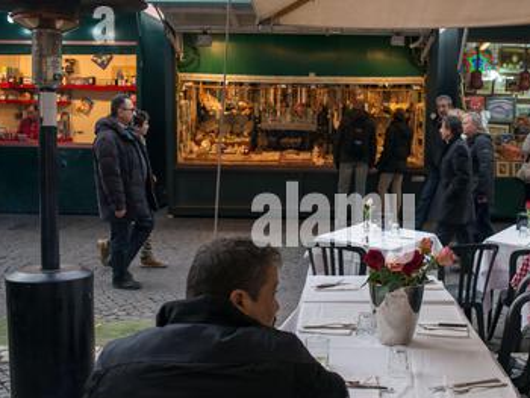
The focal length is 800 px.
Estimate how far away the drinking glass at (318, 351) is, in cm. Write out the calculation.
Edges: (322, 335), (322, 365)
Real span ≈ 11.9 cm
Span in the image = 365 - 335 = 30 px
Depth = focal length * real span / span in the image = 800 * 11.9 / 30 = 317.3 cm
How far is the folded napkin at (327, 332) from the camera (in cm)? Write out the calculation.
Edges: (301, 332), (354, 332)
Real span ≈ 24.0 cm
Span in the image = 354 - 301 = 53 px
Depth = focal length * real span / span in the image = 800 * 24.0 / 53 = 362.3 cm
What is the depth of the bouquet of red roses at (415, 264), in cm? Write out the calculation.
Edges: (367, 271), (455, 257)
Real span ≈ 38.5 cm
Span in the image = sqrt((455 - 367)^2 + (271 - 257)^2) = 89 px
Depth = focal length * real span / span in the image = 800 * 38.5 / 89 = 346.1 cm
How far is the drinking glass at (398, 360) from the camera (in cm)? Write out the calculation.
Edges: (399, 346), (399, 377)
Real span ≈ 12.0 cm
Span in the image = 377 - 346 = 31 px
Depth = focal length * real span / span in the image = 800 * 12.0 / 31 = 309.7 cm
